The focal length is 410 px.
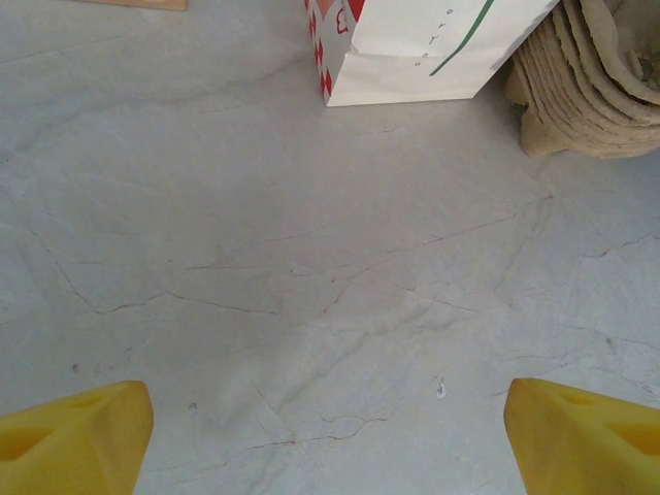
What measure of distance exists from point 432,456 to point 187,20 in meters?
0.307

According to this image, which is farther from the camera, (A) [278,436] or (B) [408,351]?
(B) [408,351]

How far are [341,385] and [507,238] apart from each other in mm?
147

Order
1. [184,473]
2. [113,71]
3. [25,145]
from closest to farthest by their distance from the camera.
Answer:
[184,473], [25,145], [113,71]

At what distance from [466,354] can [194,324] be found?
158mm

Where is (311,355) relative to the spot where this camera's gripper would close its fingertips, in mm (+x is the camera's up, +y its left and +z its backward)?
(-24, 8, -131)

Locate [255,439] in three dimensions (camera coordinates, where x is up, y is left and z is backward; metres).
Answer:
(-0.098, 0.035, -0.206)

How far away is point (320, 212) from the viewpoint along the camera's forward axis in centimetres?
24.7

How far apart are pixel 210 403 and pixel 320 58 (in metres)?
0.219

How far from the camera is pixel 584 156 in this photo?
304mm

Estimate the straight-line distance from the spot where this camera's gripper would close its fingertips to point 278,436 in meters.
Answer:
0.134

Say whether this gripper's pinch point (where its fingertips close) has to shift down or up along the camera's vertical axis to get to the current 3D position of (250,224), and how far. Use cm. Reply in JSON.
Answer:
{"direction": "up", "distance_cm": 4.9}

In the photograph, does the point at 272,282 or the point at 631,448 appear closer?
the point at 631,448

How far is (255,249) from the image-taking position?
23.3cm

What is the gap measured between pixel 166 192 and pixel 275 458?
0.156m

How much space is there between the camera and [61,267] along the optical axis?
209 mm

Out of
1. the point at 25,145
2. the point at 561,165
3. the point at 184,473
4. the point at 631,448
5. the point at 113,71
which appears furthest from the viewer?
the point at 561,165

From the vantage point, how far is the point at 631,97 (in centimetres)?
20.7

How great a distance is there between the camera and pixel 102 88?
24.0 cm

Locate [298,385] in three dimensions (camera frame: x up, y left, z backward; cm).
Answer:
(-7.3, 1.4, -21.8)

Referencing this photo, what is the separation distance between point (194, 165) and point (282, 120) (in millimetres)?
63

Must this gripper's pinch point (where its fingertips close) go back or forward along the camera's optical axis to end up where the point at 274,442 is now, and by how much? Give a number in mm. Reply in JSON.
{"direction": "forward", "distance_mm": 115}

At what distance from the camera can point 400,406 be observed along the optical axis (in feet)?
0.741

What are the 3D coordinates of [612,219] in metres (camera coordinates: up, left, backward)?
(0.022, -0.210, -0.293)

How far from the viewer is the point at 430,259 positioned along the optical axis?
0.833 ft

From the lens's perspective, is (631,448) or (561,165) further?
(561,165)

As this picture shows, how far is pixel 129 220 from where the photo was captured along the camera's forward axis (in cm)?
22.3
